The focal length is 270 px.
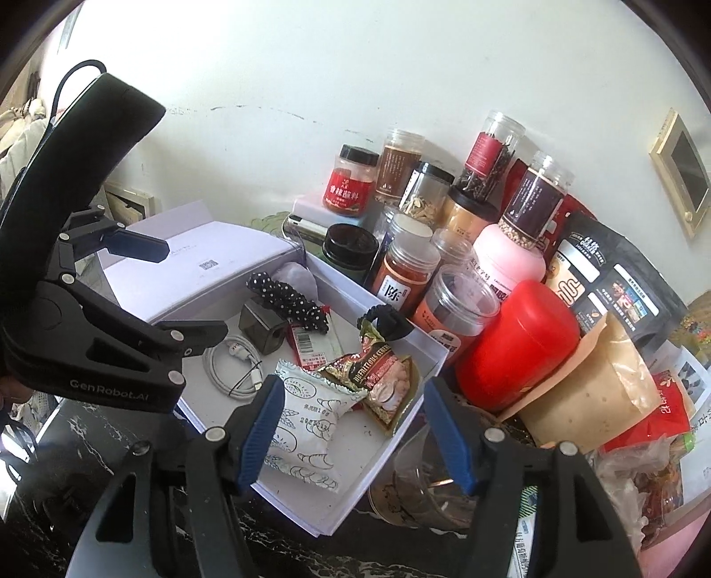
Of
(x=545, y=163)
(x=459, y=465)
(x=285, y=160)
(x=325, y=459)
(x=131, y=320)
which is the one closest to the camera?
(x=459, y=465)

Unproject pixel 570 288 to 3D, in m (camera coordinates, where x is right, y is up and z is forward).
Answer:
(0.288, 0.026, 0.275)

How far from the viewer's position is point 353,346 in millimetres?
322

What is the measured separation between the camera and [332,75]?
0.332 metres

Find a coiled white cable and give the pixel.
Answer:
[231, 364]

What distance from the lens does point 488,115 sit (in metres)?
0.287

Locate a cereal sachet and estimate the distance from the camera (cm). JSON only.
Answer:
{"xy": [383, 377], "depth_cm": 23.8}

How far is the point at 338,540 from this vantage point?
0.550 feet

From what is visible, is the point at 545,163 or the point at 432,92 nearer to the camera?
the point at 545,163

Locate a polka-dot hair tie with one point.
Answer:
(290, 302)

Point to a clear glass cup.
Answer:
(418, 479)

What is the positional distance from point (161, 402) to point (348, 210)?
38.0 centimetres

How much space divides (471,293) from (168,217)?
482 mm

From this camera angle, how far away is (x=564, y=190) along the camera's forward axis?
231 mm

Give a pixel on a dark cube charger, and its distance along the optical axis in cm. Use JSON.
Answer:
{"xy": [262, 327], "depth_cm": 25.8}

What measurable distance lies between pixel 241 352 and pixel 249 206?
385mm

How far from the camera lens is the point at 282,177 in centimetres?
47.0

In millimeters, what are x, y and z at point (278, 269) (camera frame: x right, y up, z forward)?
(-87, 45, 313)

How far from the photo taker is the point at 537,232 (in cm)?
27.1

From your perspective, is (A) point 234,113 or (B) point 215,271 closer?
(B) point 215,271

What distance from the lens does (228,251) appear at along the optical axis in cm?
30.9

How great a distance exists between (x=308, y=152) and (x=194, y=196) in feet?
1.097

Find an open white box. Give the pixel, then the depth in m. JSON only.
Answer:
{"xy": [337, 516], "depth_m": 0.145}
